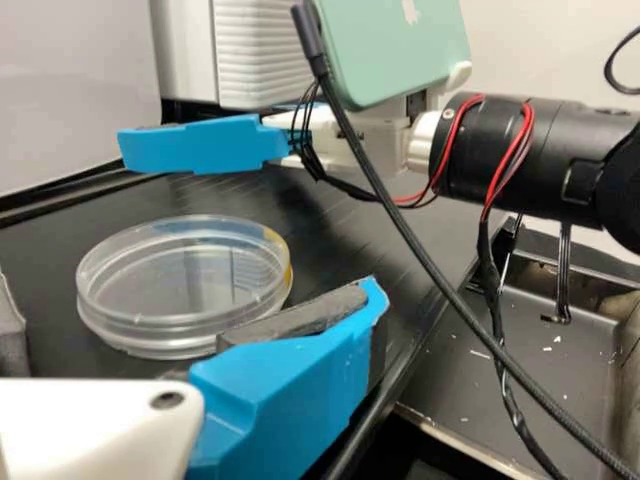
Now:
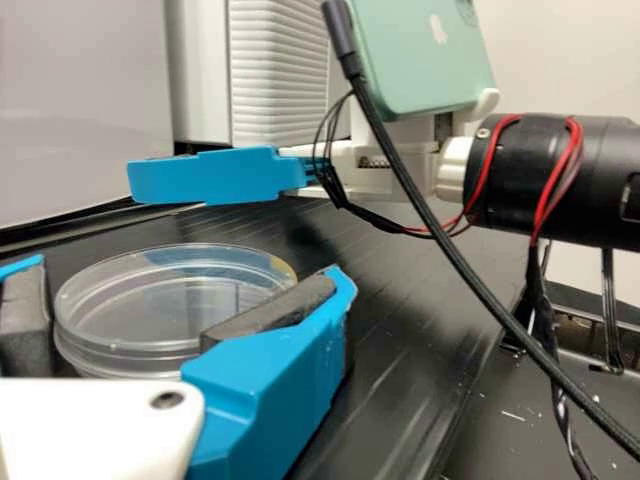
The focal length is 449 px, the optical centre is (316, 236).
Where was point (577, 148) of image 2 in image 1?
[528, 132]
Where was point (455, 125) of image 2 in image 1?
[428, 99]
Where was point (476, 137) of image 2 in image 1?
[442, 117]
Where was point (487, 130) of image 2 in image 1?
[452, 111]
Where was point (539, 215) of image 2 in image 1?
[490, 193]
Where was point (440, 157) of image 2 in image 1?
[411, 133]
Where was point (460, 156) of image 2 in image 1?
[428, 133]
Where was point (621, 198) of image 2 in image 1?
[564, 180]
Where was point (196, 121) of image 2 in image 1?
[182, 80]
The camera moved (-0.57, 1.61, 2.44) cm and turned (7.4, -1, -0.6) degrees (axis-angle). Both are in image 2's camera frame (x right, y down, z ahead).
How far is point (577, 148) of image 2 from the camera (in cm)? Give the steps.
In image 1: (528, 132)
Lens distortion: small
Without the rotation = (528, 132) rotated by (-7.4, 1, 0.6) degrees = (534, 193)
Shift in y = 193 − 148 = 45 px
Pixels from centre = 193 − 236 = -43 px
Depth = (focal length × move down − pixels from centre × move ahead) ÷ shift = (449 × 1.61 − (-43) × 2.44) ÷ 45 = (722.89 − (-104.92)) ÷ 45 = 827.81 ÷ 45 = 18.4 cm
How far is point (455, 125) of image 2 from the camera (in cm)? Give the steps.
In image 1: (428, 99)
Lens distortion: small
Without the rotation = (428, 99) rotated by (-7.4, 1, 0.6) degrees = (434, 161)
Shift in y = 161 − 125 = 36 px
Pixels from centre = 161 − 236 = -75 px
Depth = (focal length × move down − pixels from centre × move ahead) ÷ shift = (449 × 1.61 − (-75) × 2.44) ÷ 36 = (722.89 − (-183)) ÷ 36 = 905.89 ÷ 36 = 25.2 cm
